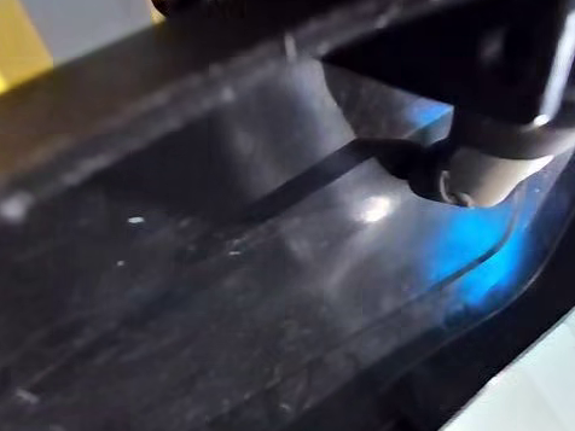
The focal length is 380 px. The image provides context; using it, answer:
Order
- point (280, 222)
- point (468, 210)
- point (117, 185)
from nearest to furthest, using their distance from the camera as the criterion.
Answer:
point (117, 185) < point (280, 222) < point (468, 210)

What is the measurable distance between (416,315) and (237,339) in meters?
0.068

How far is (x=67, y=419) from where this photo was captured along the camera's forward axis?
3.90 inches

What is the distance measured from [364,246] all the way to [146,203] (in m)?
0.062

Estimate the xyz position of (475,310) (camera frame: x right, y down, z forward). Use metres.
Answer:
(0.075, 0.038, 0.151)

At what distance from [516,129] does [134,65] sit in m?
0.055

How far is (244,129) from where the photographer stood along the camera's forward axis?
0.252ft

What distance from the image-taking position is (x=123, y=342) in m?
0.094

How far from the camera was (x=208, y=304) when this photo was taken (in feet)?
0.323

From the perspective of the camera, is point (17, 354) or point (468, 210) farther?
point (468, 210)

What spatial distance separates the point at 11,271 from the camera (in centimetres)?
7.3

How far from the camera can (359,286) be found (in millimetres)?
119

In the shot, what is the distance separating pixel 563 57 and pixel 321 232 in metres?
0.066

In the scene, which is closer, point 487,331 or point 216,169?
point 216,169

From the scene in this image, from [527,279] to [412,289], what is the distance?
61 millimetres

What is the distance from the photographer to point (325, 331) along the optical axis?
12.3cm

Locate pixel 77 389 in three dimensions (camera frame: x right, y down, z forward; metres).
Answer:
(-0.052, 0.043, 0.096)

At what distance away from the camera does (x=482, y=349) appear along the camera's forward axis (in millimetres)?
158

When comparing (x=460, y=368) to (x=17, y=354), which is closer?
(x=17, y=354)

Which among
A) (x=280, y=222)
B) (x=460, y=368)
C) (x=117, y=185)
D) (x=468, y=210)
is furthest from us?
(x=460, y=368)

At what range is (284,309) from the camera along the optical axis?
110 millimetres

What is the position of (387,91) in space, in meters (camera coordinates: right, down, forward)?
(0.022, -0.028, 0.085)

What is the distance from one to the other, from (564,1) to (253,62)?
0.113 ft
